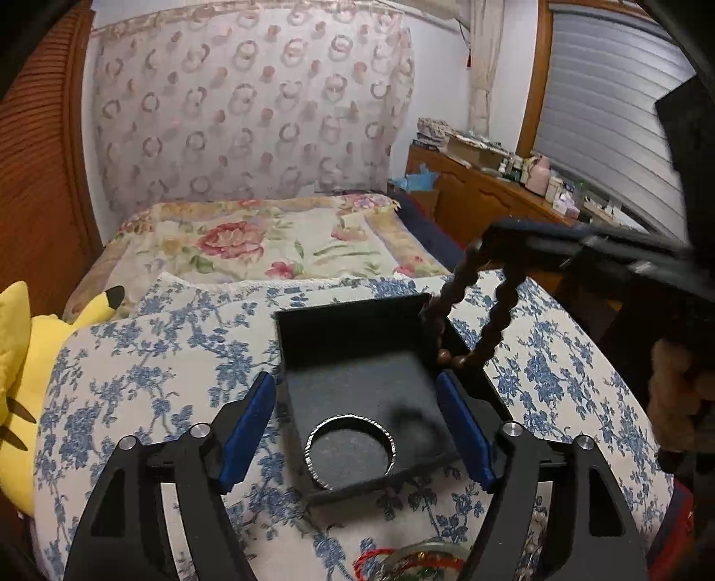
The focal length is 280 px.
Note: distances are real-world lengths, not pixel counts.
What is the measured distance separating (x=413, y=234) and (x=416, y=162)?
1.180 metres

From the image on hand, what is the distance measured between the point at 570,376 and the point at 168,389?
41.5 cm

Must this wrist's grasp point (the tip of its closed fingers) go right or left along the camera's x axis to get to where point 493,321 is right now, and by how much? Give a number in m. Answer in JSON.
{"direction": "right", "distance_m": 0.071}

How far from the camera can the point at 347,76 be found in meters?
1.405

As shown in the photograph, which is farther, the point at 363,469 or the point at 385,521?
the point at 363,469

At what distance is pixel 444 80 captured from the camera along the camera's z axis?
158.3 cm

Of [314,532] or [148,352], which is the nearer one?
[314,532]

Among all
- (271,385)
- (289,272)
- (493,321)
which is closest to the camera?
(271,385)

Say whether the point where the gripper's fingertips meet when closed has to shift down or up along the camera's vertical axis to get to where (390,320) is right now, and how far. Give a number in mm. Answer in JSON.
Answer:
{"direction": "up", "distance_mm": 21}

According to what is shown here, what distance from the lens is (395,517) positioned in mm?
139

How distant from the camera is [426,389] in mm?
222

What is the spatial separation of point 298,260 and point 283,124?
129.3cm

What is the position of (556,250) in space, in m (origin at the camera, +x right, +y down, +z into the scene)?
(0.076, -0.021, 0.084)

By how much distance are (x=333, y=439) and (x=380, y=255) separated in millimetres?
803

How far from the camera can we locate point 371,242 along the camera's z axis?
99.4 cm

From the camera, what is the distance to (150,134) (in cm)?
114.9

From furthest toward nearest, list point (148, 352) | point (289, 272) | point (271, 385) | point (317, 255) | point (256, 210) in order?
point (256, 210), point (317, 255), point (289, 272), point (148, 352), point (271, 385)

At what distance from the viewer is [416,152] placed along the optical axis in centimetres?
189.1

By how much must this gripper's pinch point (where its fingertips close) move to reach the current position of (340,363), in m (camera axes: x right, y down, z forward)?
(-0.014, 0.016, 0.101)

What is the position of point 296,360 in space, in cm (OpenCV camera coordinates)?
(-5.0, 4.6, 21.9)

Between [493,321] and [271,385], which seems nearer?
[271,385]

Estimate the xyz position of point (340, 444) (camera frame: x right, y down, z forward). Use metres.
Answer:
(-0.012, 0.099, 0.175)

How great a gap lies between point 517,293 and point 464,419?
70 mm

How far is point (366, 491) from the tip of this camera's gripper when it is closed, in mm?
81

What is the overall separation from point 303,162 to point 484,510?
6.697 ft

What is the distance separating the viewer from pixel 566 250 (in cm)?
8.1

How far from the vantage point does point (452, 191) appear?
1637 mm
